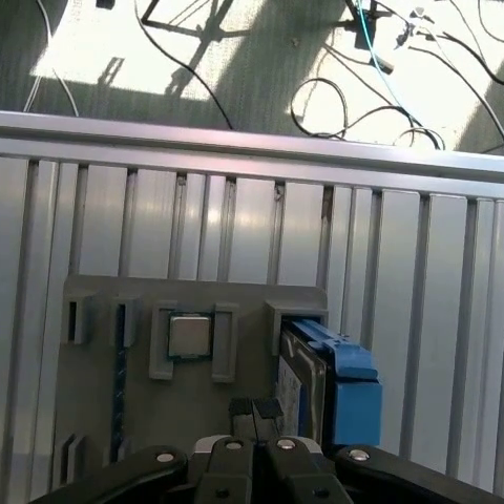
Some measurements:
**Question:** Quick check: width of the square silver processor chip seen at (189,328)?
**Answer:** About 0.031 m, judging by the image.

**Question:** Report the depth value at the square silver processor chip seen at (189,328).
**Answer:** That's 0.316 m.

